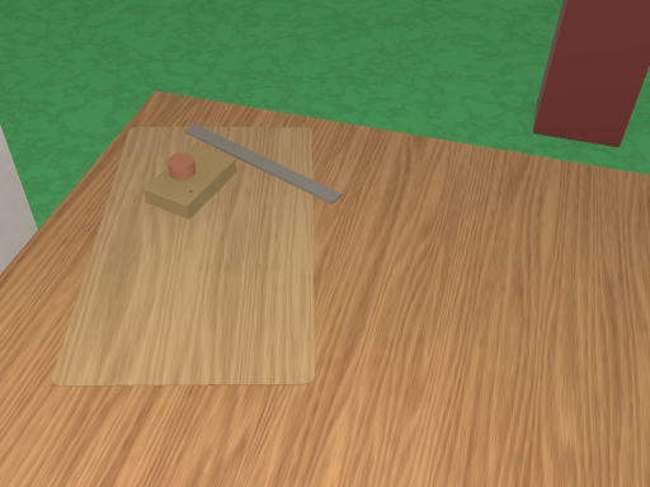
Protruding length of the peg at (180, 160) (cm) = 2.1
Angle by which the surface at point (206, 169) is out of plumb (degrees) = 90
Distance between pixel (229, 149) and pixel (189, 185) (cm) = 12.2
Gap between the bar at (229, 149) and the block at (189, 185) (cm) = 2.5
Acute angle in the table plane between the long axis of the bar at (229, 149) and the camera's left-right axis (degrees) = 36
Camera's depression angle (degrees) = 44
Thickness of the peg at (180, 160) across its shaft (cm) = 3.6
